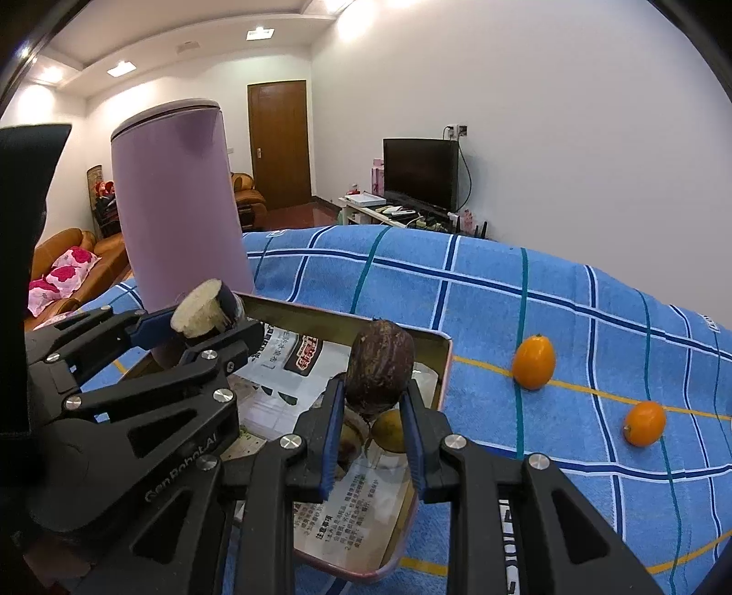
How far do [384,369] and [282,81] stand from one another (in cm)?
465.4

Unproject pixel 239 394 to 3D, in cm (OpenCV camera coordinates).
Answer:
(-9.8, 6.0, 19.2)

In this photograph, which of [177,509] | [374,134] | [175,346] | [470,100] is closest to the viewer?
[177,509]

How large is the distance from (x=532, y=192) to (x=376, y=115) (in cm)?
169.9

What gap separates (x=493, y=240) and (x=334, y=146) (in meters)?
2.56

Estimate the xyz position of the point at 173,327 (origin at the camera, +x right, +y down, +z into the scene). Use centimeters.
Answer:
(-9.9, 0.6, 11.8)

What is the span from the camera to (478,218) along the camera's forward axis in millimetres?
1535

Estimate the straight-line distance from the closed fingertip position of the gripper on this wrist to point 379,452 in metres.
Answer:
0.05

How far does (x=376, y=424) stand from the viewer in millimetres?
154

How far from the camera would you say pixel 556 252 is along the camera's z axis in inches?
44.85

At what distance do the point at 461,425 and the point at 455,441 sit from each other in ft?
0.36

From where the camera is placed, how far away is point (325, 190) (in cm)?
367.6

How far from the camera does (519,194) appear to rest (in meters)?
1.22

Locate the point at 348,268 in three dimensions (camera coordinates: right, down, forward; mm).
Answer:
(-21, -48, 288)

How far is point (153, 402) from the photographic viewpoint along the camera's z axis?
0.07 m

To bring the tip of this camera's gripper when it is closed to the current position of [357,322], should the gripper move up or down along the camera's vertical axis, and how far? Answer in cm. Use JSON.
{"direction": "up", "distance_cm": 3.2}

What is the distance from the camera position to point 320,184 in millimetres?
3803

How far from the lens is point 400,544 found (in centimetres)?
7.9

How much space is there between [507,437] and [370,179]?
2.75 m

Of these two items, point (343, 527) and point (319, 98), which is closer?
point (343, 527)

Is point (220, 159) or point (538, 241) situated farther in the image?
point (538, 241)

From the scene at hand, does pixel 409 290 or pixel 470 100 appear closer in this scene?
pixel 409 290

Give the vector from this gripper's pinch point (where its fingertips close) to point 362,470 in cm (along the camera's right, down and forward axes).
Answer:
(-0.5, 5.4, 1.8)

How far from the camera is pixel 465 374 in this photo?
210mm

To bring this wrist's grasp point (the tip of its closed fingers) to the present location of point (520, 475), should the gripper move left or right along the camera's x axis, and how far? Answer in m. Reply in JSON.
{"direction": "right", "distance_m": 0.042}

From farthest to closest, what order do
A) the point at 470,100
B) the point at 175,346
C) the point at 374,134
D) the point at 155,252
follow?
the point at 374,134 > the point at 470,100 > the point at 155,252 > the point at 175,346

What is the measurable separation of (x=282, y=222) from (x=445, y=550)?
370.2cm
